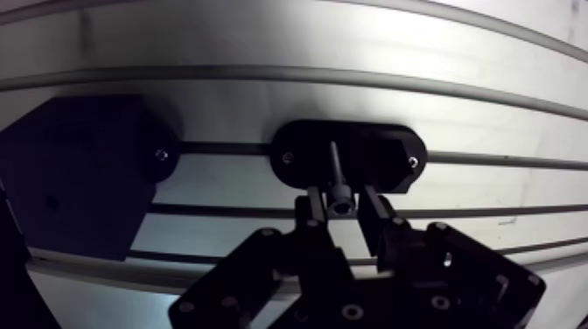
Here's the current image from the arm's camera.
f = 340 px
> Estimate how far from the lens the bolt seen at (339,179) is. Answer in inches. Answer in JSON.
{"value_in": 7.1}
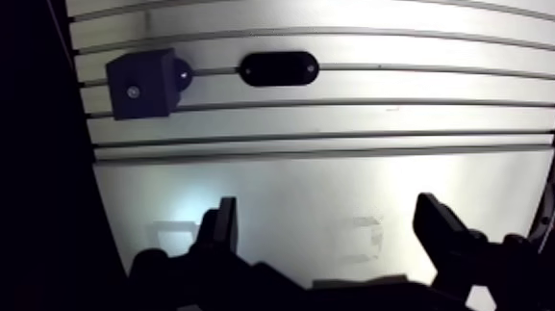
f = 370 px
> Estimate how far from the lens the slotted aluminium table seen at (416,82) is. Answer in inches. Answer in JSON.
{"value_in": 19.6}
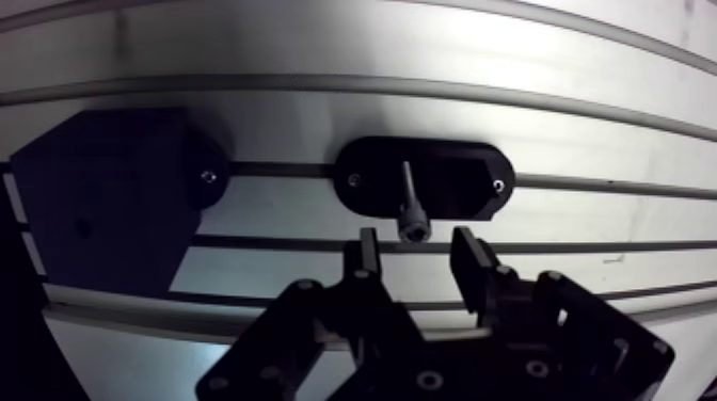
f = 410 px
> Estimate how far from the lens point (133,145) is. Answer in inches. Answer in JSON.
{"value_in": 6.3}
